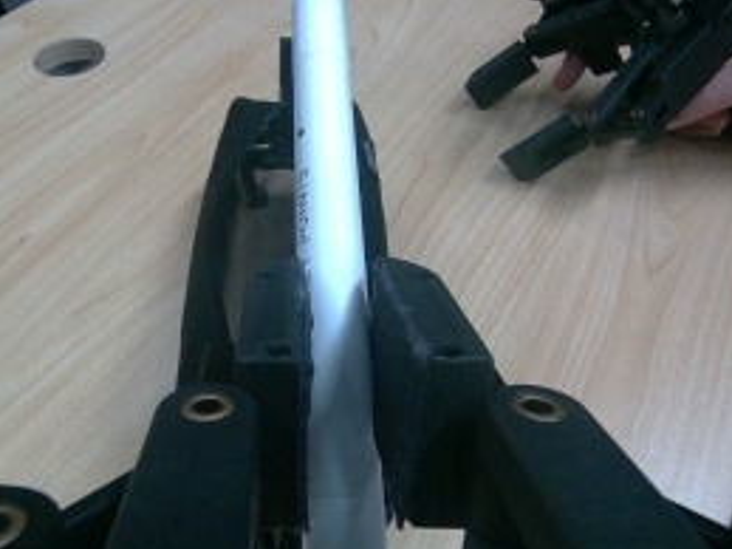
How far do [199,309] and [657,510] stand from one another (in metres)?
0.160

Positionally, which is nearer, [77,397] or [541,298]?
[77,397]

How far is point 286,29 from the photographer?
1.474 feet

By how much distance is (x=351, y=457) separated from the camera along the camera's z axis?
92mm

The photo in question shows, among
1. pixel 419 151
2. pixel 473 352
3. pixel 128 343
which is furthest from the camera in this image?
pixel 419 151

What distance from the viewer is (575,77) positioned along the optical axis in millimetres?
393

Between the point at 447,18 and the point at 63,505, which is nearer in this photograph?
the point at 63,505

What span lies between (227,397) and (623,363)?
9.92 inches

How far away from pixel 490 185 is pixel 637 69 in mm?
88

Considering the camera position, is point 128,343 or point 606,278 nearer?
point 128,343

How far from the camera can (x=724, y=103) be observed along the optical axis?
1.102 feet

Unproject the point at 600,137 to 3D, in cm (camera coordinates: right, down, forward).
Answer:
(11.6, -6.9, 33.1)

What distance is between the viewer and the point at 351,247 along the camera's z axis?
0.110m

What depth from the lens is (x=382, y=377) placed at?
0.304 ft

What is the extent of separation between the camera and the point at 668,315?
0.309 metres

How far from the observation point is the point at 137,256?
11.74 inches

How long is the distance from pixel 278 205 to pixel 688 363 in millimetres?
207

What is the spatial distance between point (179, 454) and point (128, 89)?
38.0cm

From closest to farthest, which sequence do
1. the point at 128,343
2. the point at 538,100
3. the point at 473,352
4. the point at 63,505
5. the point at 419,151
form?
the point at 473,352 < the point at 63,505 < the point at 128,343 < the point at 419,151 < the point at 538,100

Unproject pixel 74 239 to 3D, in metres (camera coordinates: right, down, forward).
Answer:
(-0.151, -0.019, 0.302)

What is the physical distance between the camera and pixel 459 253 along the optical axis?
12.66 inches

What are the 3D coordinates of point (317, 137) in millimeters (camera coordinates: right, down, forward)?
(-10, -27, 123)
